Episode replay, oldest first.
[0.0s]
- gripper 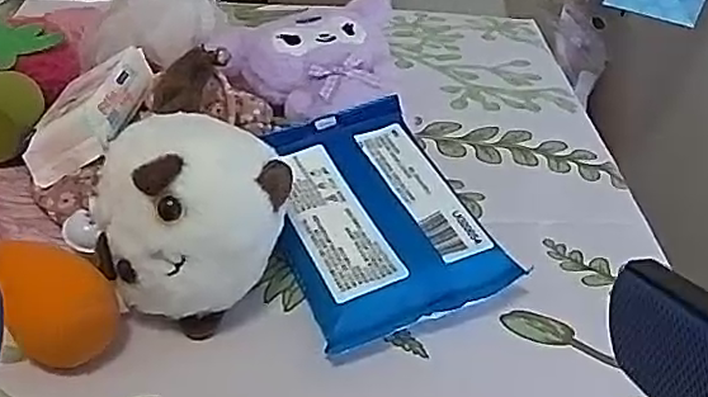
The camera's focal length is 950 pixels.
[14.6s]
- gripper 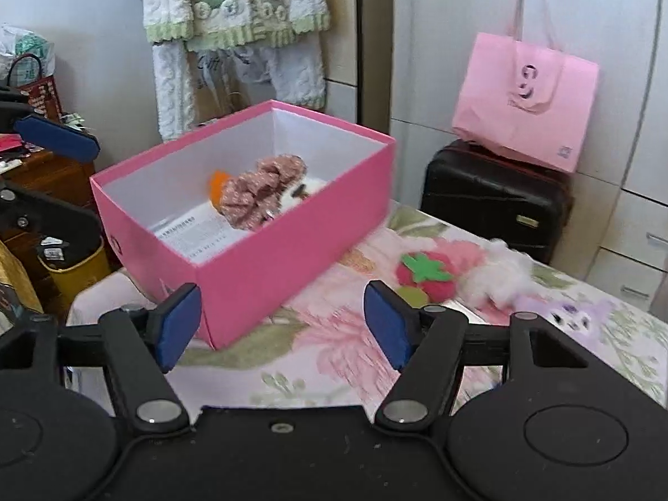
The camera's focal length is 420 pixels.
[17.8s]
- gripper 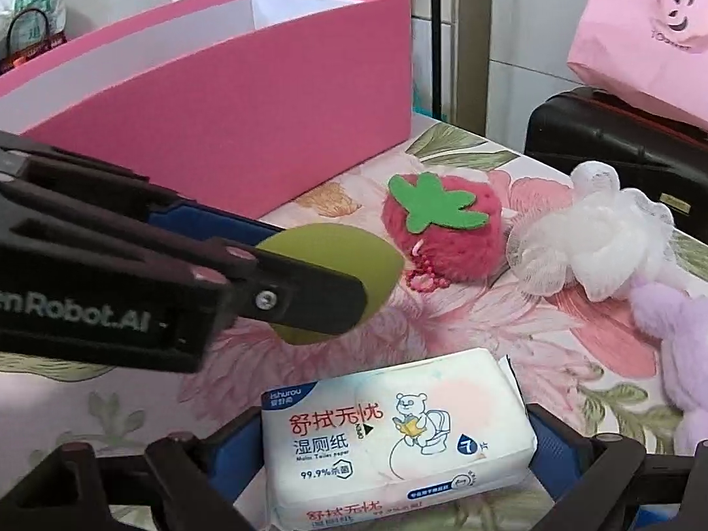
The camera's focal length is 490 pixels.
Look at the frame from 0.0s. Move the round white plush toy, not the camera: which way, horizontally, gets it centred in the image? Right.
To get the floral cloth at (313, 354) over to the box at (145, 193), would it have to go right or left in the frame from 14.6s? Left.
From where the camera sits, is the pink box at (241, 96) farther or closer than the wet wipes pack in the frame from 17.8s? Farther.
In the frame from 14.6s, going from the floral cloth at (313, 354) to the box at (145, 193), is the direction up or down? Up.
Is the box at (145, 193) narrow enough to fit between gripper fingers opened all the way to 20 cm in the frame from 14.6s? No.
